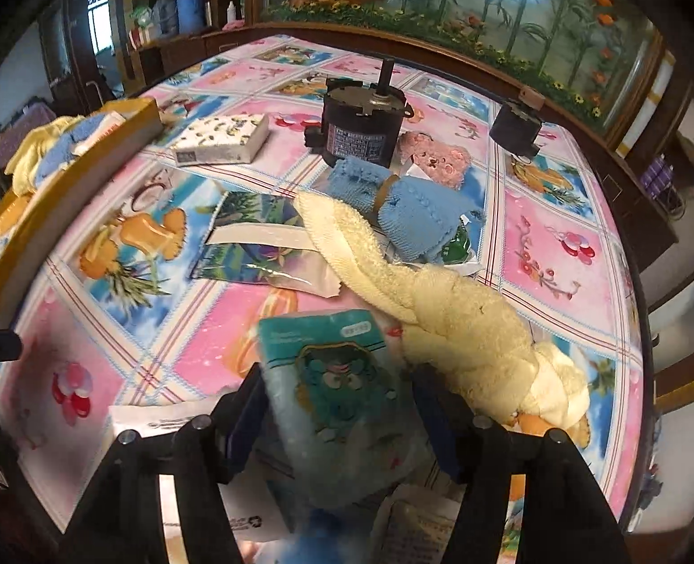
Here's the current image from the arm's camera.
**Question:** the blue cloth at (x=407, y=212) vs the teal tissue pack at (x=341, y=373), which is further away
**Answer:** From the camera's viewpoint, the farther of the blue cloth at (x=407, y=212) and the teal tissue pack at (x=341, y=373) is the blue cloth.

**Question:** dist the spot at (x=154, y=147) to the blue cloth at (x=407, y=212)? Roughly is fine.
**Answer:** The 3D distance between the spot at (x=154, y=147) and the blue cloth at (x=407, y=212) comes to 26 centimetres.

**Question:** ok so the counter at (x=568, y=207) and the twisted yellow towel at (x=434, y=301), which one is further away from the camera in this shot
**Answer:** Ranking the counter at (x=568, y=207) and the twisted yellow towel at (x=434, y=301) by depth, the farther comes out as the counter.

